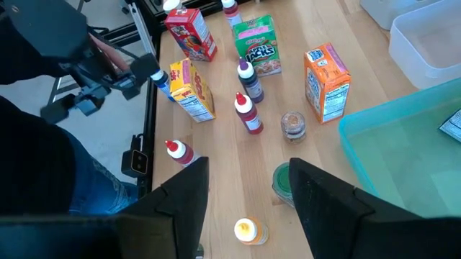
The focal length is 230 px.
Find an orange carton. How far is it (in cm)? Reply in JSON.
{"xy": [189, 90], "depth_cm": 40.7}
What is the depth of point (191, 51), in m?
0.57
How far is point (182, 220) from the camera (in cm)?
6.5
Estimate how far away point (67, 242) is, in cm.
3.5
